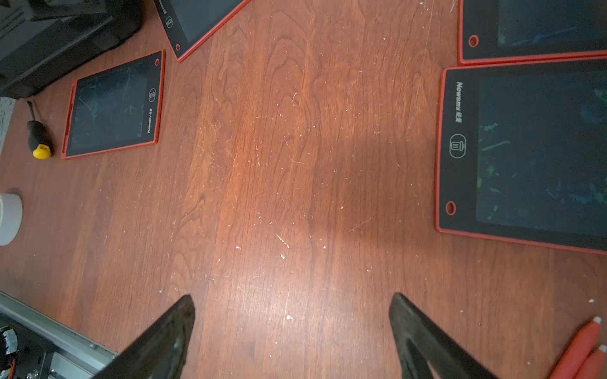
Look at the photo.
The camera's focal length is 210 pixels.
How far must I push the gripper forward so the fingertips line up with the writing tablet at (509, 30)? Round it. approximately 7 inches
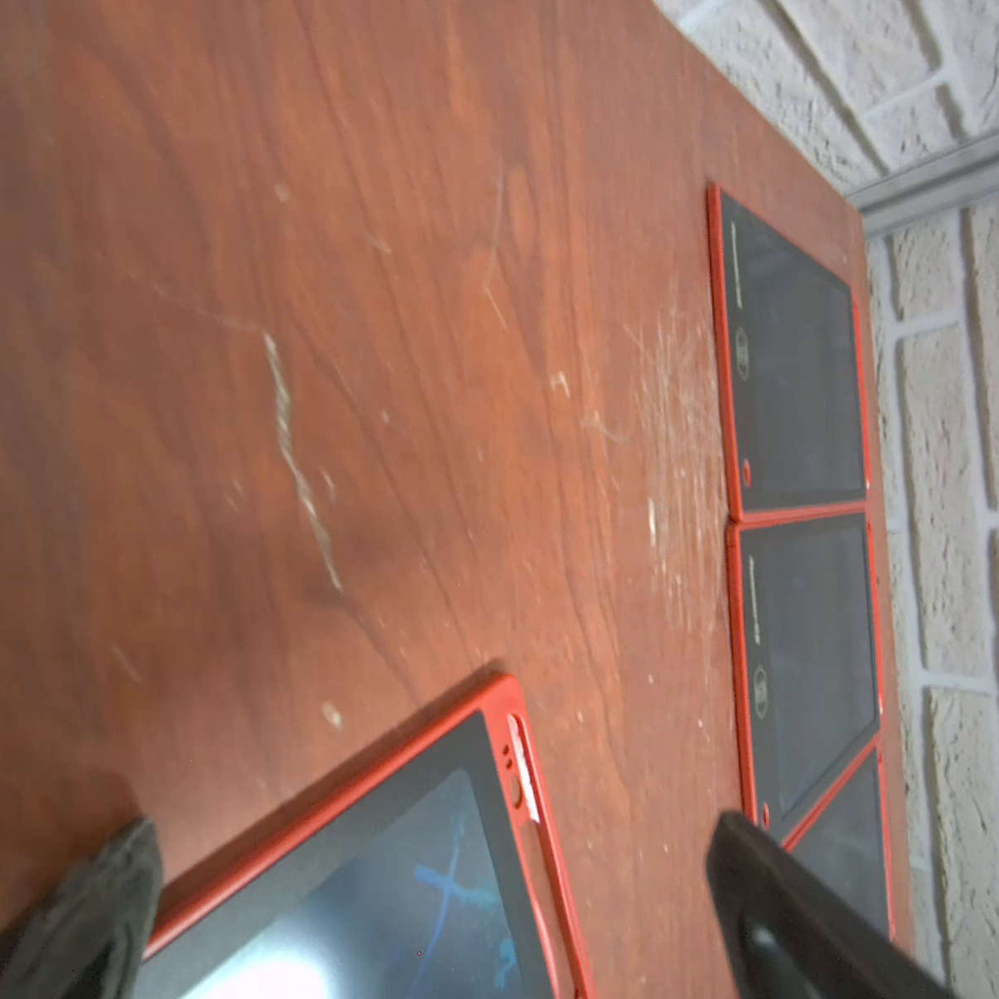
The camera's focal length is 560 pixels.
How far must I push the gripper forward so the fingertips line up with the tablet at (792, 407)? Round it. approximately 9 inches
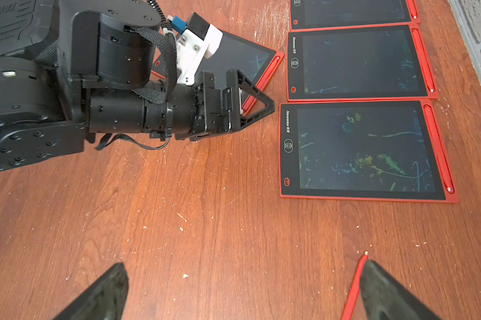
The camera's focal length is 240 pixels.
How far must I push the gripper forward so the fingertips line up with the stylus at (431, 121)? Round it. approximately 10 inches
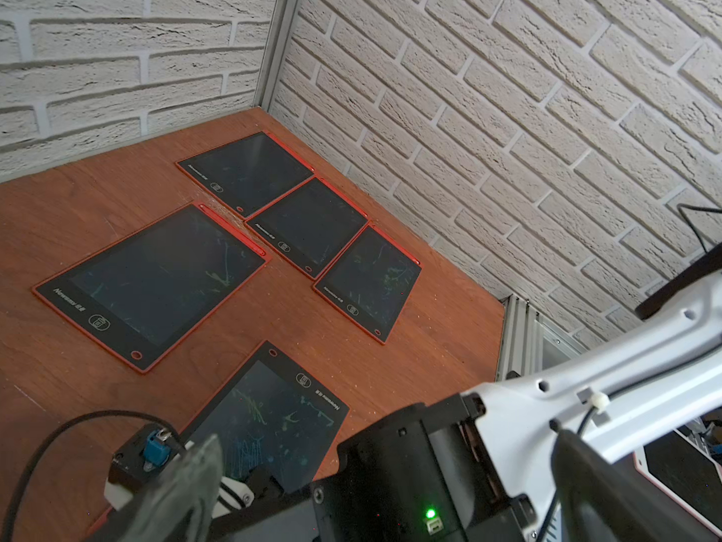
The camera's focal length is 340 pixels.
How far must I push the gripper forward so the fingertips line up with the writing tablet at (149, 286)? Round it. approximately 11 inches
